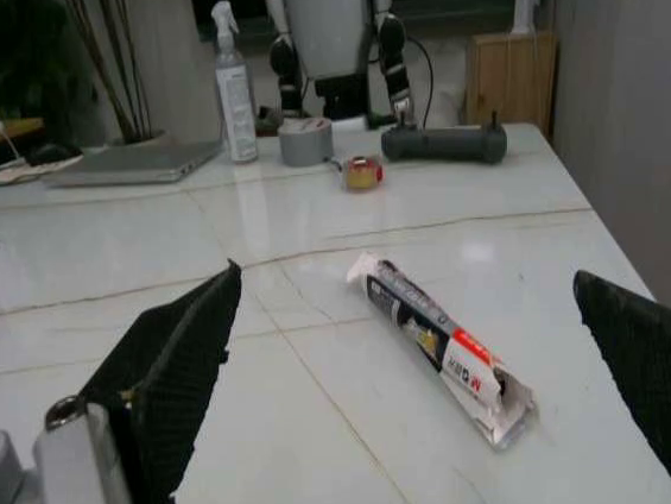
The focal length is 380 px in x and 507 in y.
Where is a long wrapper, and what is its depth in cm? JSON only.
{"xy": [497, 401], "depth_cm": 24.5}
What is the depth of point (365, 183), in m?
0.59
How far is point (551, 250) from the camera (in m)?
0.42
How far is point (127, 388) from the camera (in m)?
0.07
